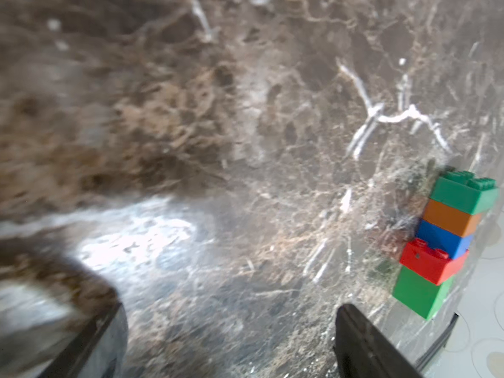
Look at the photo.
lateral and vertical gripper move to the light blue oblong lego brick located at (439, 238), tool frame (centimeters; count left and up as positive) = -18.3, -8.1
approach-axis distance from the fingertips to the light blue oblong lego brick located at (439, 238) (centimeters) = 12.7
